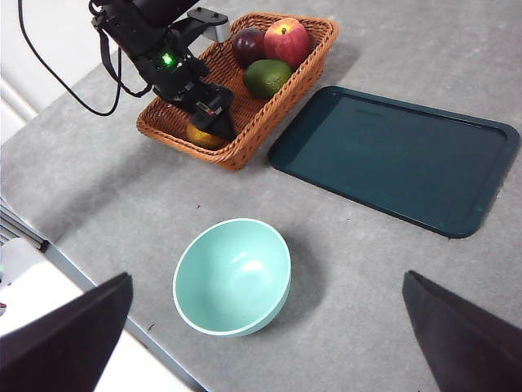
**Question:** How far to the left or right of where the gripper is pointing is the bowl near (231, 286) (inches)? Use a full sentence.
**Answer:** The horizontal offset in the image from the tool tip to the bowl near (231, 286) is 1.6 in left.

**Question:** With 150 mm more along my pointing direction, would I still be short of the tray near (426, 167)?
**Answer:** Yep.

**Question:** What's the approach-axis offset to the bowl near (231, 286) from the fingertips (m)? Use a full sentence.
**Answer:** The bowl near (231, 286) lies ahead of the gripper tips, along the gripper axis, by 0.231 m.

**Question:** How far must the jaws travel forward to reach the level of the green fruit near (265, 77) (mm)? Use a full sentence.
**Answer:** The remaining forward travel before the fingers are even with the green fruit near (265, 77) is 436 mm.

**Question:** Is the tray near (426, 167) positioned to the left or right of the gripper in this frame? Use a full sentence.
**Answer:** With the gripper as reference, the tray near (426, 167) sits to the right.

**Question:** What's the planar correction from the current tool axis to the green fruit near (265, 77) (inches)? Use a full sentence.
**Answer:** The in-plane displacement from the gripper axis to the green fruit near (265, 77) amounts to 0.1 in left and 1.5 in up.

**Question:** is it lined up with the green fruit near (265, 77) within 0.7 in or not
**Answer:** Nope.

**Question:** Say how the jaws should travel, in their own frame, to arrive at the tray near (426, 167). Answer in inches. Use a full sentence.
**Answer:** In the tool frame, the offset from the fingertips to the tray near (426, 167) is 7.2 in right, 2.0 in down and 11.9 in forward.

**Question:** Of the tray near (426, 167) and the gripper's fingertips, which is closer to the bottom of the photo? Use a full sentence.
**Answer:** The gripper's fingertips are nearer the bottom of the photo than the tray near (426, 167).

